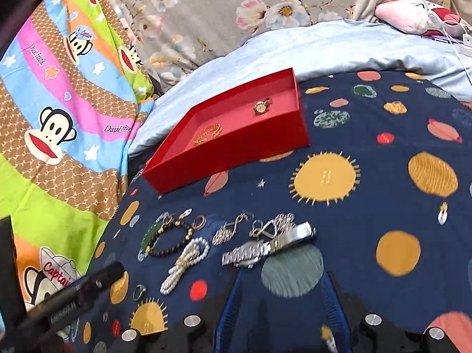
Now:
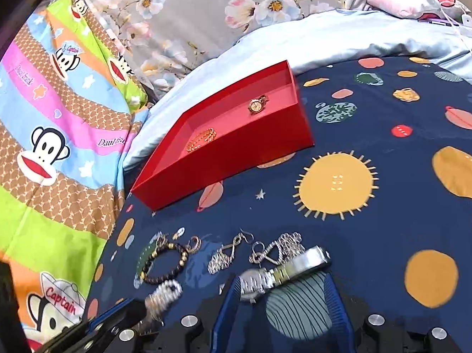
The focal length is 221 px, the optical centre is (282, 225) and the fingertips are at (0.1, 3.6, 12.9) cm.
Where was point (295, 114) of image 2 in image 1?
[295, 118]
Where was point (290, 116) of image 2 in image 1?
[291, 120]
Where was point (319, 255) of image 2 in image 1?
[307, 230]
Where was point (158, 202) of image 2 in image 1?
[165, 187]
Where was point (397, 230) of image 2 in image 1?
[372, 216]
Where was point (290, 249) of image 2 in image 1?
[284, 226]
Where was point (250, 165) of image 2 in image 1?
[252, 159]
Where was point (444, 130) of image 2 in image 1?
[423, 139]
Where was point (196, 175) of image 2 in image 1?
[203, 165]
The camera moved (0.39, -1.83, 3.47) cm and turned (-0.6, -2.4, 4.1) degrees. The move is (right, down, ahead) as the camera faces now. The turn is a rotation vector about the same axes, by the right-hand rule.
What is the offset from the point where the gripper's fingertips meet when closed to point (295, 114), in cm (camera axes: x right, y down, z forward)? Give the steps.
Same point in image 1: (295, 118)
Lens distortion: too large to triangulate
Depth by eye ≈ 17.9 cm
Right of the camera ≈ 1.2 cm
Down from the camera ≈ -9.9 cm
From the fingertips = (right, down, depth) − fingertips = (1.2, -9.9, 17.9) − (0.1, 3.6, 12.9) = (1.1, -13.5, 5.0) cm
Between the fingers? no
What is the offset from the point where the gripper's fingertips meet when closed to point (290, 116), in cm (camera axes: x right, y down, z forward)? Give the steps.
Same point in image 1: (291, 120)
Lens distortion: too large to triangulate
Depth by eye ≈ 18.0 cm
Right of the camera ≈ 0.7 cm
Down from the camera ≈ -9.8 cm
From the fingertips = (right, down, depth) − fingertips = (0.7, -9.8, 18.0) − (0.1, 3.6, 12.9) = (0.6, -13.4, 5.1) cm
Between the fingers? no
